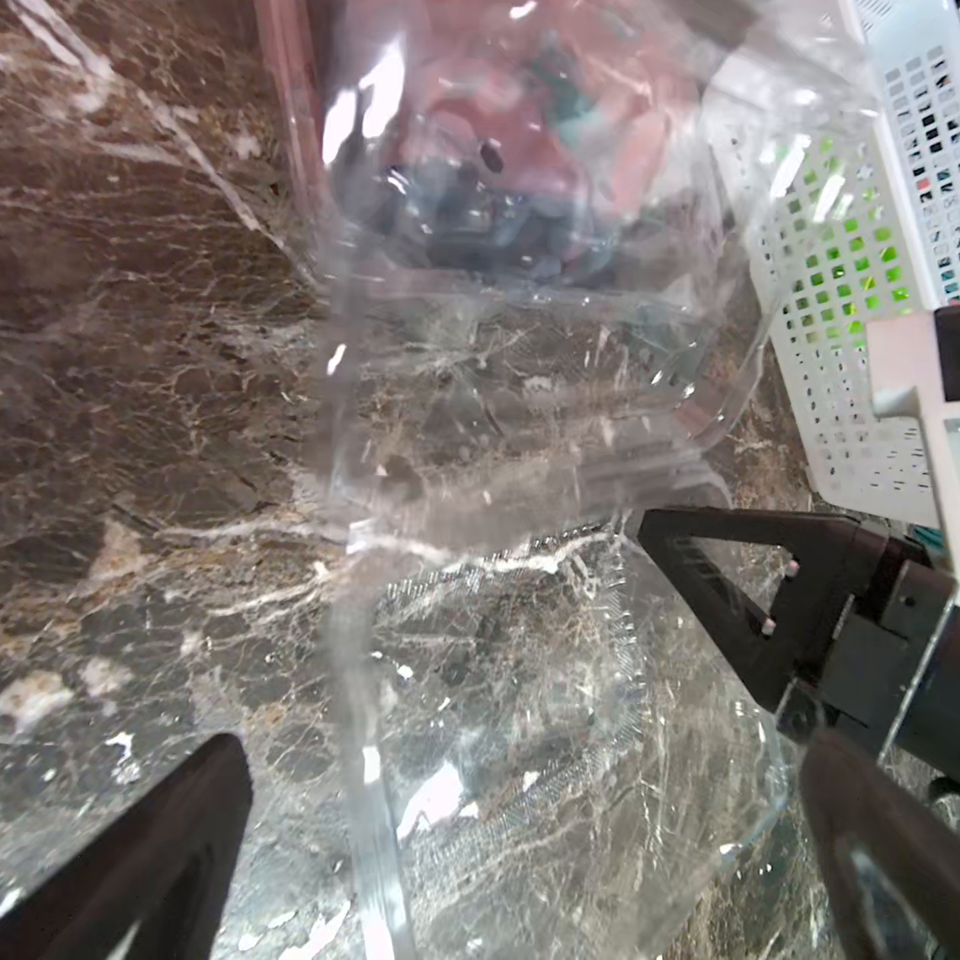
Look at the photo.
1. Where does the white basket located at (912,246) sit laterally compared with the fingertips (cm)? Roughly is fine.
19 right
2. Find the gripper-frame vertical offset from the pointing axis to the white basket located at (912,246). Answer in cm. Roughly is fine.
4 up
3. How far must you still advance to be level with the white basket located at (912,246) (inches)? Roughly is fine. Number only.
9
